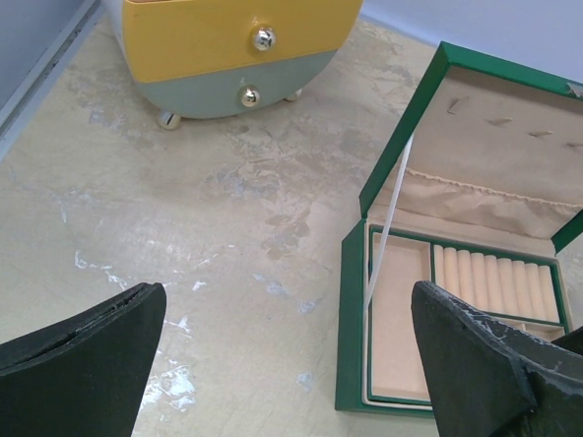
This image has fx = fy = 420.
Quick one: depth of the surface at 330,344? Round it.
about 16 in

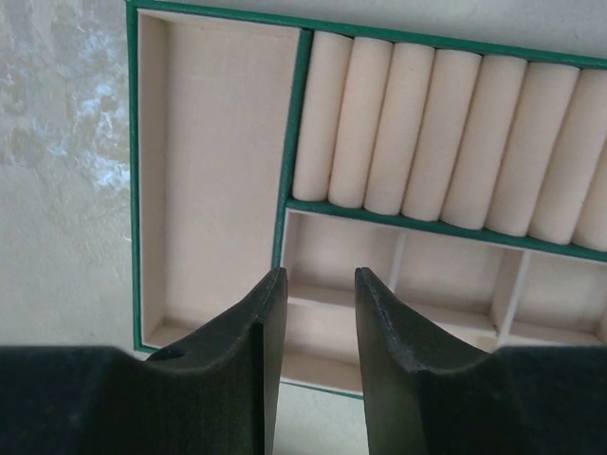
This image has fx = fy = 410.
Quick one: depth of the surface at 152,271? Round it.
about 8 in

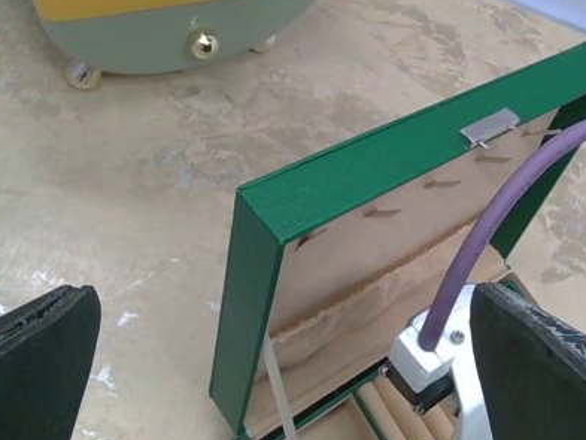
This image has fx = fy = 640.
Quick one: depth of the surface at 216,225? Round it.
about 18 in

